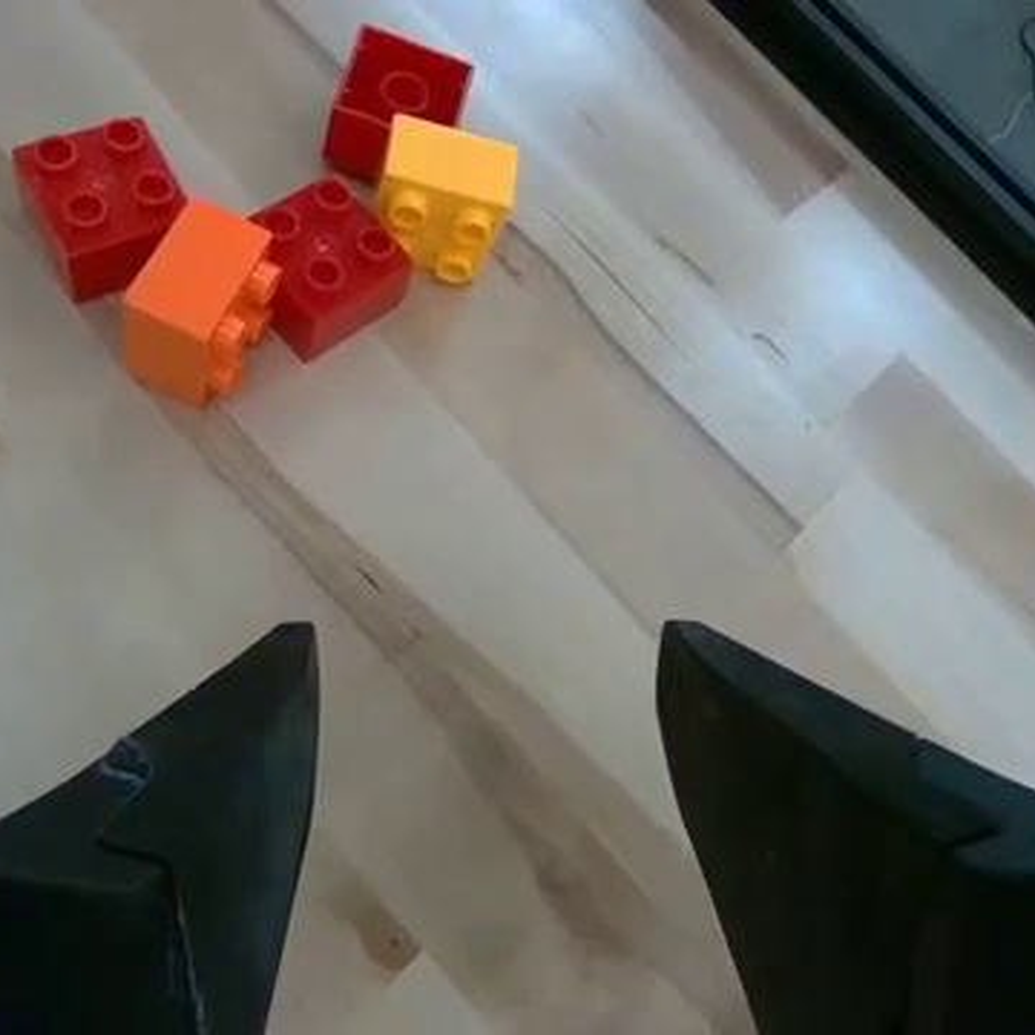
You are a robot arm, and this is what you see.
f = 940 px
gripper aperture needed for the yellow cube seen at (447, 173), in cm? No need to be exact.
3

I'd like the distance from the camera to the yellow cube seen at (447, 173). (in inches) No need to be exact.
9

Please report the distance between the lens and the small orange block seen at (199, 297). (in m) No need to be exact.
0.19

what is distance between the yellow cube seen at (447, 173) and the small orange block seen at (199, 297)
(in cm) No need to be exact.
7

